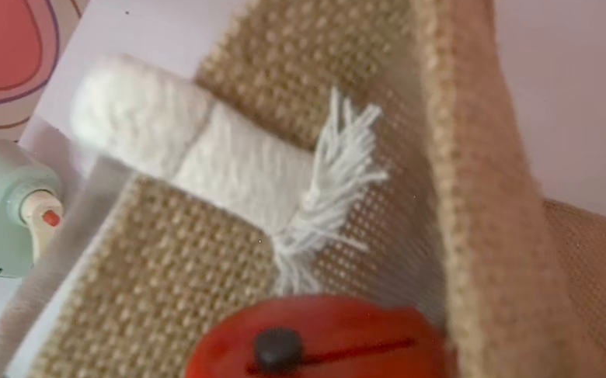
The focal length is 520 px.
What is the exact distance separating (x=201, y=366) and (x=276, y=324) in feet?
0.043

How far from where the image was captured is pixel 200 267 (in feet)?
0.293

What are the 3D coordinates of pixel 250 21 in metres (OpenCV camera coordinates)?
(-0.008, -0.023, 0.078)

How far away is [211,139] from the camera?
0.258 feet

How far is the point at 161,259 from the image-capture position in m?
0.087

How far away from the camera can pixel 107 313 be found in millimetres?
88

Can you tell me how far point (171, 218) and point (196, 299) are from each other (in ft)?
0.049

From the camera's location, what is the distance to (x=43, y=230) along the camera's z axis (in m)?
0.396

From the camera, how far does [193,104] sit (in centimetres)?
7.7

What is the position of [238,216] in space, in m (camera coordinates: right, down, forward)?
(-0.011, 0.004, 0.088)

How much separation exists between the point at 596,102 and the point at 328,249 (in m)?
0.231

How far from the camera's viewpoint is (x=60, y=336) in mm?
86

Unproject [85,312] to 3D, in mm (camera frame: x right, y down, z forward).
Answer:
(-36, 19, 86)

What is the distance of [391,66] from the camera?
0.287 ft

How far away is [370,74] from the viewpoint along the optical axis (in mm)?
87

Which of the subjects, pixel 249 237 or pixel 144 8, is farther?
pixel 144 8

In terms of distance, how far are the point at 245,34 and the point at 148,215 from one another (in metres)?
0.031

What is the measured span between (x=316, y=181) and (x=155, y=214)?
0.027 metres

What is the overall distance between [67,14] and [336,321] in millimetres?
533
